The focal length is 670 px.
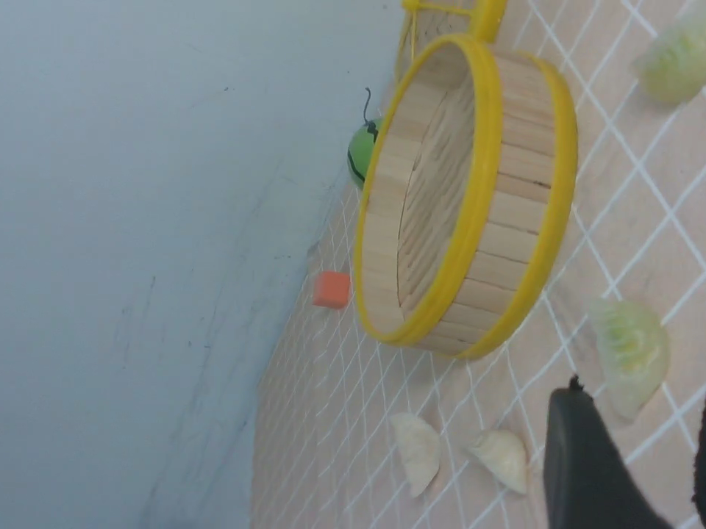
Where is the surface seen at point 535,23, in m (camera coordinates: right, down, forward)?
(0.131, -0.173, 0.478)

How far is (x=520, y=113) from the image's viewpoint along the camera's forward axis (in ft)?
1.30

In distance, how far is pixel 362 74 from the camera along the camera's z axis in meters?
0.82

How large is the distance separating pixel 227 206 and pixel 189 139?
114 millimetres

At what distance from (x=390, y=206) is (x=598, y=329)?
0.986 ft

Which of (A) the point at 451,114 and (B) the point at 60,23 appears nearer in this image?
(A) the point at 451,114

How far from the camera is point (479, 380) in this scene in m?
0.47

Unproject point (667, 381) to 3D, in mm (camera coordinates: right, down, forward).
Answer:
(144, 54, 299)

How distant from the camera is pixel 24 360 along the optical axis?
1.08m

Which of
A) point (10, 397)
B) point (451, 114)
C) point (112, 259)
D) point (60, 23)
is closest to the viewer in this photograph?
point (451, 114)

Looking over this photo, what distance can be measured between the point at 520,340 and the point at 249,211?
1.927ft

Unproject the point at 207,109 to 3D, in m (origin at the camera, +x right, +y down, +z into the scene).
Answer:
(-0.177, -0.189, 0.828)

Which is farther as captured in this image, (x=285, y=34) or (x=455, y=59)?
(x=285, y=34)

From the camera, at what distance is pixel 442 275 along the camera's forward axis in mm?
400

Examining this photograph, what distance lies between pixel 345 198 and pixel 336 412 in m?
0.29

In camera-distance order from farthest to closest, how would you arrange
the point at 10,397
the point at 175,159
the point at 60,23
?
1. the point at 10,397
2. the point at 175,159
3. the point at 60,23

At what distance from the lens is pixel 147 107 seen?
0.82 meters

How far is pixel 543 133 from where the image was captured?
397 millimetres

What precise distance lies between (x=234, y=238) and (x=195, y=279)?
0.10 meters

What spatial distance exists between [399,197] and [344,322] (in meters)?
0.26

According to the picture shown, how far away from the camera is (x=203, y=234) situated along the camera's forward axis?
0.96 metres

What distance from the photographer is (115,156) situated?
2.818ft
